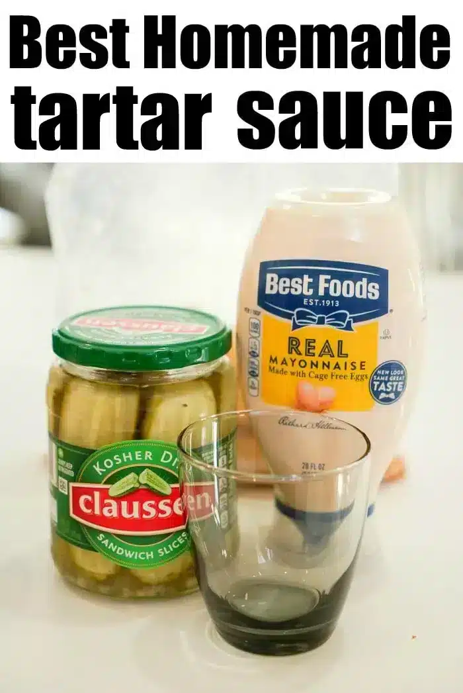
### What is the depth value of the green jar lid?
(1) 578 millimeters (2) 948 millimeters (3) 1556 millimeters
(1) 578 millimeters

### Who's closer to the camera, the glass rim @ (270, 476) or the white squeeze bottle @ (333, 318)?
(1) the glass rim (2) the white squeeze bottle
(1) the glass rim

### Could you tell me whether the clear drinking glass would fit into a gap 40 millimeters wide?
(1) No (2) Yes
(1) No

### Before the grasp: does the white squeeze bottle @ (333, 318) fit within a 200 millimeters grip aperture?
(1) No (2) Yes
(2) Yes

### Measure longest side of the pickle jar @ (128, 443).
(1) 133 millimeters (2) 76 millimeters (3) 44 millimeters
(1) 133 millimeters

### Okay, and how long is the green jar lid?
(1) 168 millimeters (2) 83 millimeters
(2) 83 millimeters

